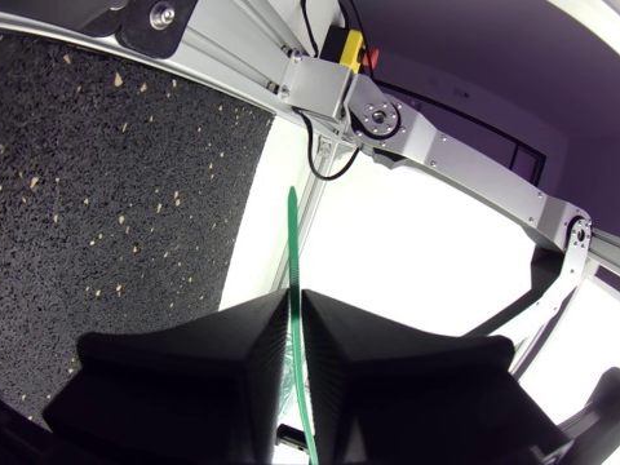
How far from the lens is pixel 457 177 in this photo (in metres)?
0.27

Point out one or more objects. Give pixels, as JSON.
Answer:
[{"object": "strip", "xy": [293, 258]}]

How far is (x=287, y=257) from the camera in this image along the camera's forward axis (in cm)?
74.4

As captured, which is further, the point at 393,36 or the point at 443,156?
the point at 393,36

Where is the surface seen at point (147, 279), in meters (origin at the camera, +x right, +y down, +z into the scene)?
(-0.137, 0.042, 0.221)

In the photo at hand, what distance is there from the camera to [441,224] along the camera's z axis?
68.2cm

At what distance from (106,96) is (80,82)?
2.0 centimetres

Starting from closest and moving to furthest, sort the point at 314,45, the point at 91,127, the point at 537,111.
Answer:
1. the point at 91,127
2. the point at 314,45
3. the point at 537,111

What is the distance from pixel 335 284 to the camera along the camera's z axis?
78.1 centimetres

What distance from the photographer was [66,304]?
13.5 cm

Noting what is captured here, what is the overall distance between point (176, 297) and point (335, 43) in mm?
442

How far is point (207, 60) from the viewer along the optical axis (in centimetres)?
14.8

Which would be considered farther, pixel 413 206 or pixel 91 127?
pixel 413 206

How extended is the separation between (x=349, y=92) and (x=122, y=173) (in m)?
0.23

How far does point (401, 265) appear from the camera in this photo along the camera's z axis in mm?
729

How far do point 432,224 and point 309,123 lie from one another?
496 millimetres

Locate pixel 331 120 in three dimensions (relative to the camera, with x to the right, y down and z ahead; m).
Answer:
(0.024, -0.122, 0.304)

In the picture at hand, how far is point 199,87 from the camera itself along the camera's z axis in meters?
0.19
